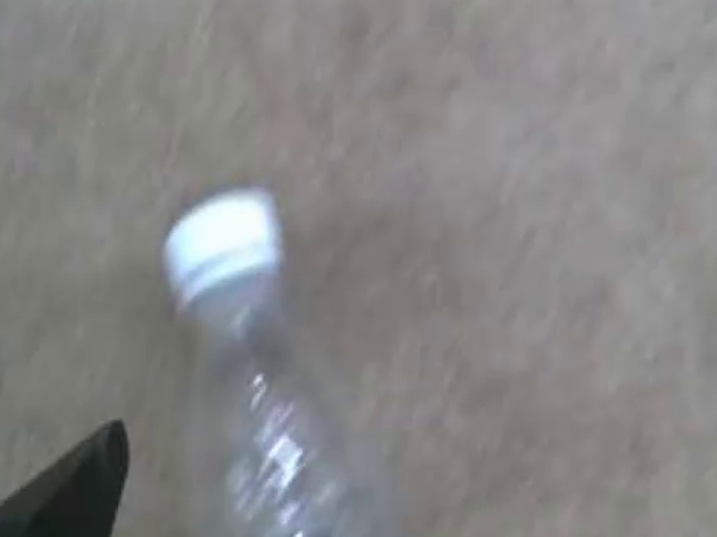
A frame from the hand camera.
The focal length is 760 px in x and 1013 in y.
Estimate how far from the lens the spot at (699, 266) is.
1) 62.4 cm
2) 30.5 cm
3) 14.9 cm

2

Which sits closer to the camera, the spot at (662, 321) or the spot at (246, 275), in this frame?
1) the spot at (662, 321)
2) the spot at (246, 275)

2

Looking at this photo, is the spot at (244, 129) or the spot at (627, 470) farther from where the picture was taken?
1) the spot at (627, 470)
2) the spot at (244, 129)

1

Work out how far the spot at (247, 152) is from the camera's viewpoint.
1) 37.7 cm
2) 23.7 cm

2

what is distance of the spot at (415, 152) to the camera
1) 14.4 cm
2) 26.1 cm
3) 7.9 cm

2

